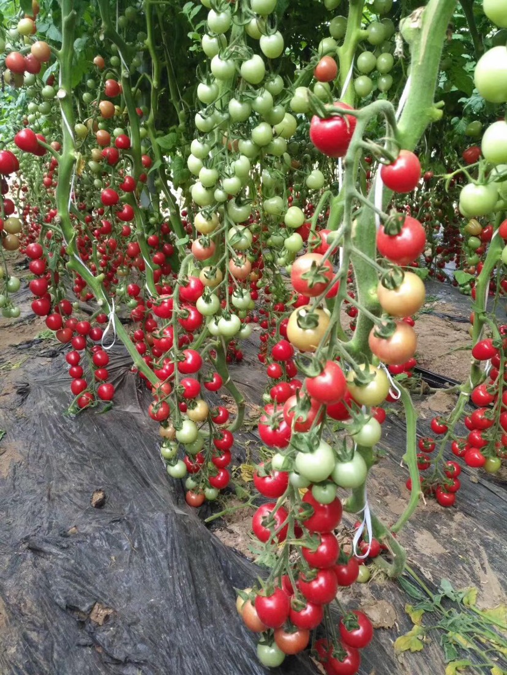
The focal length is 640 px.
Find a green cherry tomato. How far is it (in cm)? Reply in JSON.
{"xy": [316, 463], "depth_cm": 44.3}
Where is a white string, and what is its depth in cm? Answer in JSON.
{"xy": [362, 531], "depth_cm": 58.7}
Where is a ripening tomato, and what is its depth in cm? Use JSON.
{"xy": [333, 132], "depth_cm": 41.7}
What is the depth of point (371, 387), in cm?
45.0
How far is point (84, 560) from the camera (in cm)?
75.1
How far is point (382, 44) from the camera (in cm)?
73.1
